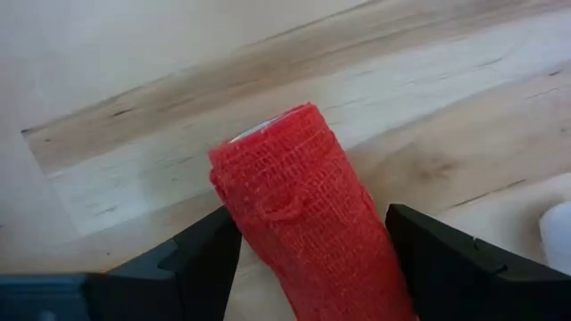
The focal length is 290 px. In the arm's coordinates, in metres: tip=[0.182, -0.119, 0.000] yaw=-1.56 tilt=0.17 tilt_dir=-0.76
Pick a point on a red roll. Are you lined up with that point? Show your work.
Red roll: at (307, 214)
Spot straight below the gripper: (314, 213)
Offset right in the picture ≈ -0.008 m
Offset up in the picture ≈ 0.012 m
Picture right, in the arm's axes = (cos(yaw), sin(yaw)) = (cos(-1.56), sin(-1.56)) = (0.011, -1.000)
Picture up, in the arm's axes = (-sin(yaw), cos(yaw)) = (1.000, 0.011)
Move = offset right × picture right + offset up × picture up = -0.008 × (0.011, -1.000) + 0.012 × (1.000, 0.011) = (0.012, 0.008) m
Target = tip + move = (0.182, -0.119) + (0.012, 0.008) = (0.194, -0.111) m
Distance to move = √(0.012² + 0.008²) = 0.014 m
Lined up (within 0.02 m)? 0.014 < 0.02, so yes
